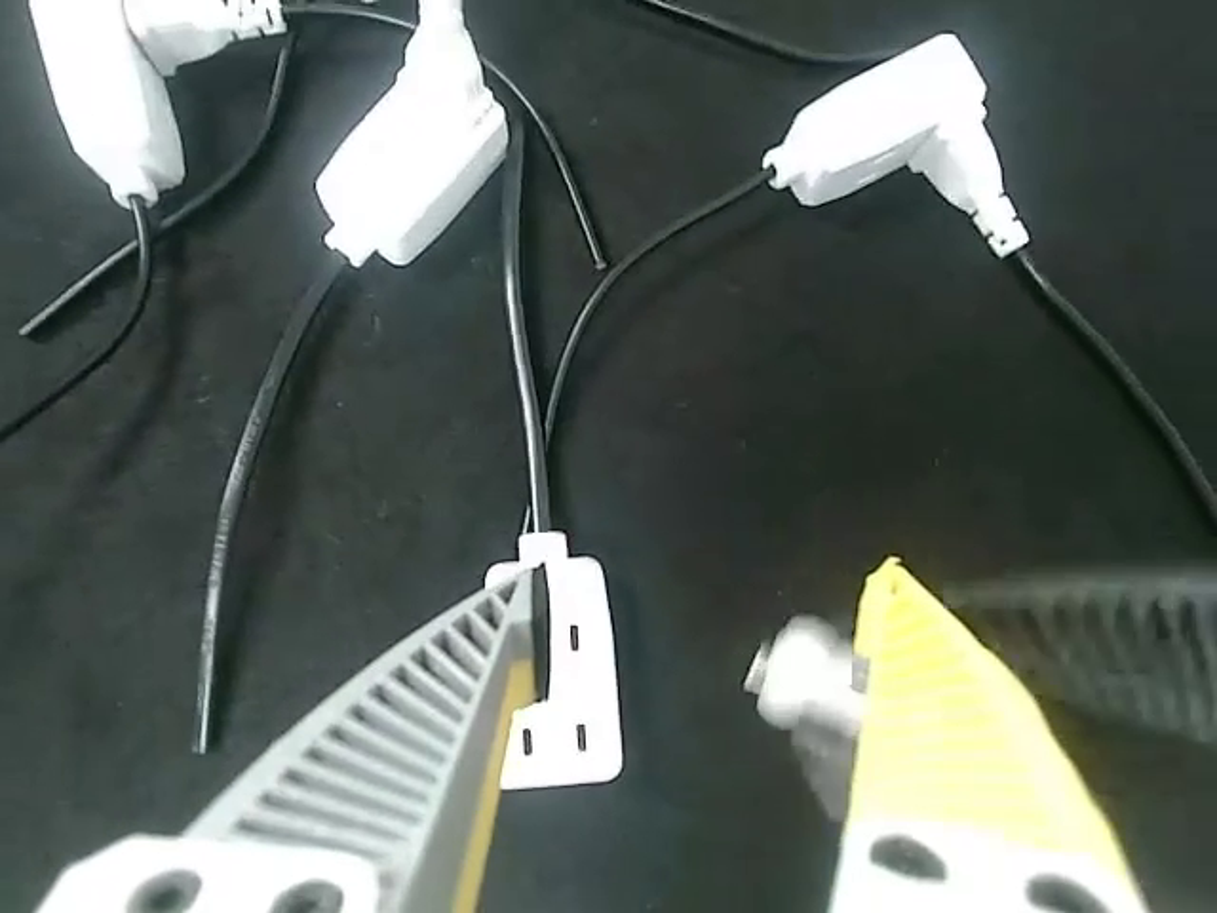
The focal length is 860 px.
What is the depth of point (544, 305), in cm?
23.5
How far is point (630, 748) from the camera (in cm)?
21.1
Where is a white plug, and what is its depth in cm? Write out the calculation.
Pixel: (424, 151)
Edge pixels: (354, 263), (476, 59)
Size in the image = √((476 − 354)² + (263 − 59)²) = 238 px
Actual size ≈ 6.0 cm
Distance from the camera = focal length × actual size / size in the image = 860 × 6.0 / 238 = 21.7 cm
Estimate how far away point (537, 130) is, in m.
0.247
